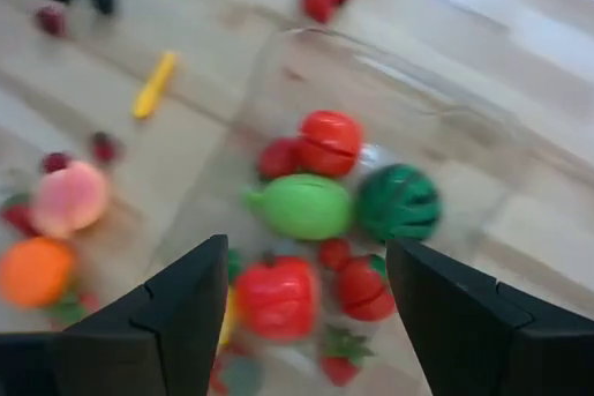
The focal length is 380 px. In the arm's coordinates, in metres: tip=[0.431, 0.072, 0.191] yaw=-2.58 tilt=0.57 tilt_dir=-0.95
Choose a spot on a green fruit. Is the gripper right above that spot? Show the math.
Green fruit: at (302, 203)
Going straight down, the gripper lands at: (306, 260)
Gap right in the image ≈ -0.002 m
Gap up in the image ≈ 0.038 m
Image right, in the arm's axes = (cos(yaw), sin(yaw)) = (cos(-2.58), sin(-2.58)) = (-0.846, -0.533)
Image up, in the arm's axes = (-sin(yaw), cos(yaw)) = (0.533, -0.846)
Move = gap right × image right + gap up × image up = -0.002 × (-0.846, -0.533) + 0.038 × (0.533, -0.846) = (0.022, -0.031) m
Target = tip + move = (0.431, 0.072) + (0.022, -0.031) = (0.453, 0.041) m
Length of the move = √(0.022² + (-0.031)²) = 0.038 m
Lined up (within 0.02 m)? 0.038 ≥ 0.02, so no
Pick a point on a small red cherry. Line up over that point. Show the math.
Small red cherry: at (57, 159)
Going straight down, the gripper lands at: (306, 260)
Gap right in the image ≈ -0.195 m
Gap up in the image ≈ 0.075 m
Image right, in the arm's axes = (cos(yaw), sin(yaw)) = (cos(-2.58), sin(-2.58)) = (-0.846, -0.533)
Image up, in the arm's axes = (-sin(yaw), cos(yaw)) = (0.533, -0.846)
Move = gap right × image right + gap up × image up = -0.195 × (-0.846, -0.533) + 0.075 × (0.533, -0.846) = (0.205, 0.040) m
Target = tip + move = (0.431, 0.072) + (0.205, 0.040) = (0.636, 0.112) m
Length of the move = √(0.205² + 0.040²) = 0.209 m
Lined up already (within 0.02 m)? 0.209 ≥ 0.02, so no
